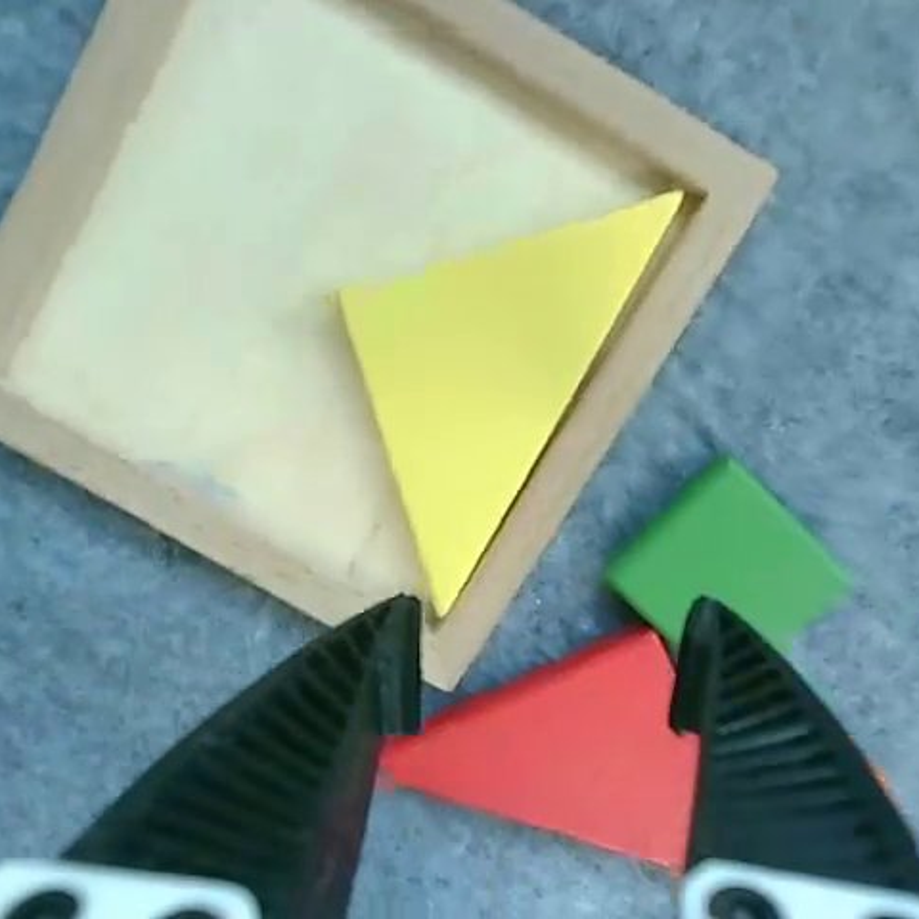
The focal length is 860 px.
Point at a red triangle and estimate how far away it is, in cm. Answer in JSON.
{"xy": [567, 751], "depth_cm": 17.9}
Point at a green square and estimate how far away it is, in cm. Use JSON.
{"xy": [726, 544], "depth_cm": 17.2}
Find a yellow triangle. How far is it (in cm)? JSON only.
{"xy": [479, 345], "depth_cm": 16.6}
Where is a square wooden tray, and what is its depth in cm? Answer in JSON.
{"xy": [246, 157], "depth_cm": 16.7}
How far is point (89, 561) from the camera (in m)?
0.18
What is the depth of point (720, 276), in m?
0.17
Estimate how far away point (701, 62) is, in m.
0.17
